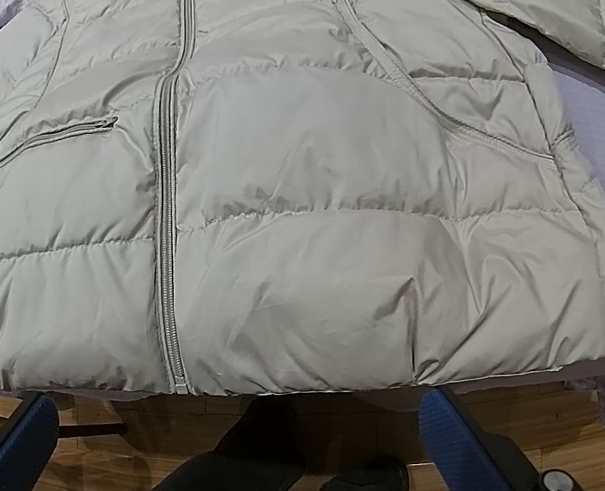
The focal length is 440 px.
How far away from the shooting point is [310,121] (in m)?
0.27

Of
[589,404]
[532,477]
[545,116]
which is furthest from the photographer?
[589,404]

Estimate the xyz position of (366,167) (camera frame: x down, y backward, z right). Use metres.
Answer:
(-0.048, -0.261, 0.040)

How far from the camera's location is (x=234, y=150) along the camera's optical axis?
26.5cm

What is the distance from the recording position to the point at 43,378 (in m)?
0.24

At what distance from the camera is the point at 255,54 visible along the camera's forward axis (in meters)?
0.32

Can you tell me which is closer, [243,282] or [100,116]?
[243,282]

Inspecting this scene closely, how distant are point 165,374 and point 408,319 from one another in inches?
5.66

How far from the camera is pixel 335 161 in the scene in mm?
261

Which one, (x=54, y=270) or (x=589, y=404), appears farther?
(x=589, y=404)

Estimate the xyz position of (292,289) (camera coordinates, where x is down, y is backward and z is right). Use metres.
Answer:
(0.024, -0.235, -0.005)

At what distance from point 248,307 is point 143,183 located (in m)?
0.11

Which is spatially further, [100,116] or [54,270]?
[100,116]

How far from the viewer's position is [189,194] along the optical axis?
0.850ft

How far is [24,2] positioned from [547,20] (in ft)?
2.26

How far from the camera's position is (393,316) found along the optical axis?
22.9 cm

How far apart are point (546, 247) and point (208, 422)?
0.88m

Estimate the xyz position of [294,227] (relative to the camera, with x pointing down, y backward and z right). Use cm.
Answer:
(-1.0, -24.5, -0.5)

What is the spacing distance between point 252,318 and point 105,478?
3.226 feet

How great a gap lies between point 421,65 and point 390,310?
0.20m

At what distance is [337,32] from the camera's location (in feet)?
1.05

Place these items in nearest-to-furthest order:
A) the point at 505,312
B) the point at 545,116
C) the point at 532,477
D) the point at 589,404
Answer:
1. the point at 532,477
2. the point at 505,312
3. the point at 545,116
4. the point at 589,404

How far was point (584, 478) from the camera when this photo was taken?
0.80 meters
